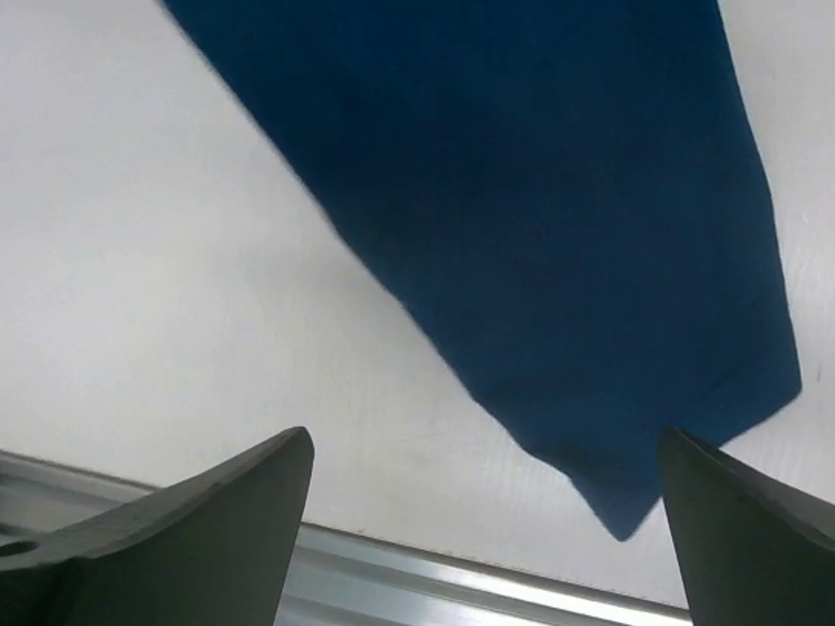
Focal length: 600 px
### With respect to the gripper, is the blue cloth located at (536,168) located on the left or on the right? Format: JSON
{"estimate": "right"}

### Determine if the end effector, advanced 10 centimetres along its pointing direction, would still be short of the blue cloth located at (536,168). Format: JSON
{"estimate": true}

